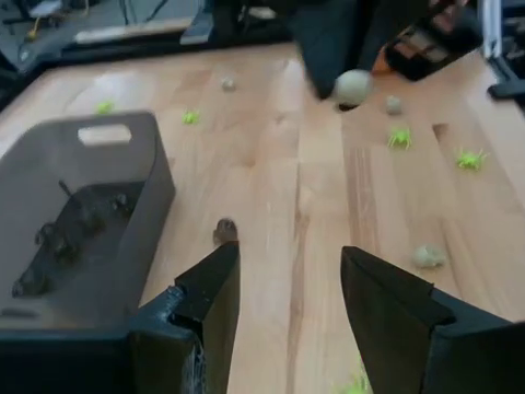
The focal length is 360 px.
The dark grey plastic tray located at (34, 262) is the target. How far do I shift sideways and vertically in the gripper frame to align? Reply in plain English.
To line the gripper up with the dark grey plastic tray located at (34, 262) in its own frame, it should move 215 millimeters to the left and 110 millimeters down.
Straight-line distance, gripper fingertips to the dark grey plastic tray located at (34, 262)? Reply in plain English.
Measured from the fingertips, the dark grey plastic tray located at (34, 262) is 308 millimeters away.
